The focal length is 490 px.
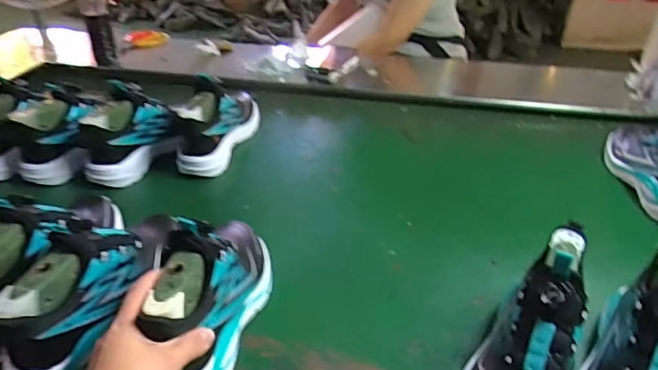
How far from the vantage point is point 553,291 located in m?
0.442

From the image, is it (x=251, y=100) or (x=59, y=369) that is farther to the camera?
(x=251, y=100)

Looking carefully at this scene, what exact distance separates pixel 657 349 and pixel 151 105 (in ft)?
2.468

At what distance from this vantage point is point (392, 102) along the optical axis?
1008mm

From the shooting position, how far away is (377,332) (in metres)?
0.567

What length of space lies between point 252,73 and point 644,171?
750 millimetres

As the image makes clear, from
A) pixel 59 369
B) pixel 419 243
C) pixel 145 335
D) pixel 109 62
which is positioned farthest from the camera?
pixel 109 62

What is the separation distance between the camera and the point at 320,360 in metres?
0.530

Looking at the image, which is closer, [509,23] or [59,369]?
[59,369]

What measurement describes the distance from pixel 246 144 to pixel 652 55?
2.603ft

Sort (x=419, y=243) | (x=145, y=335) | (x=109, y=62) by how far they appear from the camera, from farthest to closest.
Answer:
(x=109, y=62), (x=419, y=243), (x=145, y=335)

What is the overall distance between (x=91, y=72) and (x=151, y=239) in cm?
69.5

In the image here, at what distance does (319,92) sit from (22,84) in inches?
21.01

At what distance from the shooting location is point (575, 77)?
3.810 ft

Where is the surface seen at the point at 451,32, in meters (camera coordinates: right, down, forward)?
(0.308, -0.383, 1.237)

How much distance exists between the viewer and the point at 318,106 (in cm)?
100.4

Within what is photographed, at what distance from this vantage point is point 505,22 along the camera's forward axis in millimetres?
2558

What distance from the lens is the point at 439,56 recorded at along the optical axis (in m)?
1.202

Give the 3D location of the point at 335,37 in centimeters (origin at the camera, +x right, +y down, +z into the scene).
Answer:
(1.7, -38.0, 127.0)

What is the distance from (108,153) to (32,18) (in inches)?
36.16

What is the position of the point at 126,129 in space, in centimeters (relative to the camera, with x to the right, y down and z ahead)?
(-32.5, -9.0, 79.3)

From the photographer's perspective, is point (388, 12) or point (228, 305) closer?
point (228, 305)

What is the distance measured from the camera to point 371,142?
0.921 meters
